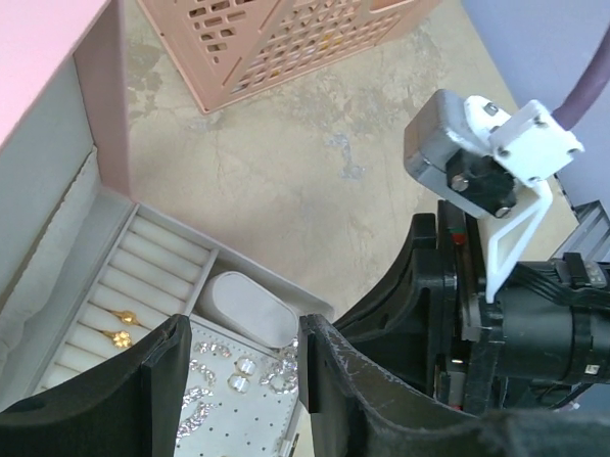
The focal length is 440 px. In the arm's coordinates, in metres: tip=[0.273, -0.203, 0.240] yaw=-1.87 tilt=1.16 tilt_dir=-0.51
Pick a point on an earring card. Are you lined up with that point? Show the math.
Earring card: at (242, 429)
Where the gripper would land if lowered straight down: (136, 352)
Error right in the picture ≈ 0.061 m
Error up in the picture ≈ -0.052 m
Picture right, in the arm's axes = (cos(yaw), sin(yaw)) = (cos(-1.87), sin(-1.87)) = (-0.295, -0.956)
Picture up, in the arm's axes = (-sin(yaw), cos(yaw)) = (0.956, -0.295)
Move = error right × picture right + error up × picture up = 0.061 × (-0.295, -0.956) + (-0.052) × (0.956, -0.295) = (-0.068, -0.043) m
New position = tip + move = (0.273, -0.203) + (-0.068, -0.043) = (0.205, -0.246) m
Length of the move = √((-0.068)² + (-0.043)²) = 0.080 m
Lined up (within 0.02 m)? 0.080 ≥ 0.02, so no
